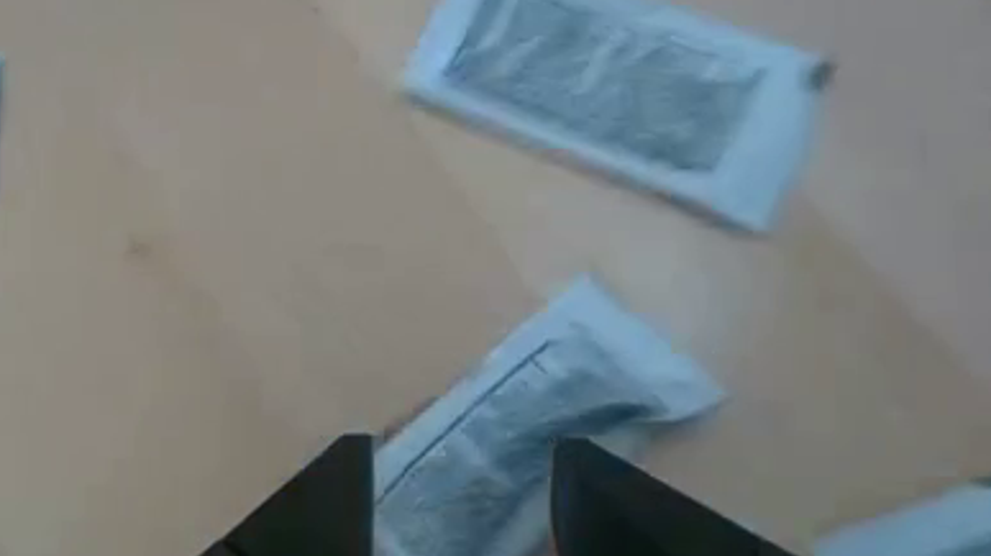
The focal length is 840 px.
**Question:** How much up or down, in gripper terms, separates the jaws' aim from the packet at 449,534?
**Answer:** down 0.6 inches

**Question:** What's the approach-axis offset to the packet at 449,534 from the fingertips?
**Answer:** 0.3 inches

